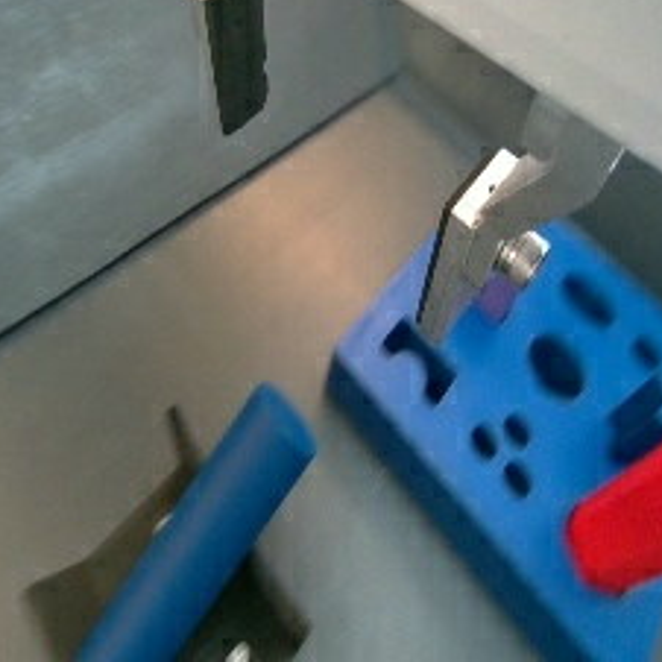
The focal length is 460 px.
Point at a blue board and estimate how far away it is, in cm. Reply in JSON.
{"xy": [496, 432], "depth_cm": 31.1}
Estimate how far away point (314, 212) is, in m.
0.449
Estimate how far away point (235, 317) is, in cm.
38.6
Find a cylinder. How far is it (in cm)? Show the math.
Pixel: (268, 446)
Opposite edges: (170, 520), (235, 564)
Size in pixels = sqrt((235 - 170)**2 + (564 - 520)**2) = 78 px
Real size ~ 3.7 cm
Distance from the camera = focal length * real size / size in pixels = 460 * 3.7 / 78 = 21.8 cm
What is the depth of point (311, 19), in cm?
49.3
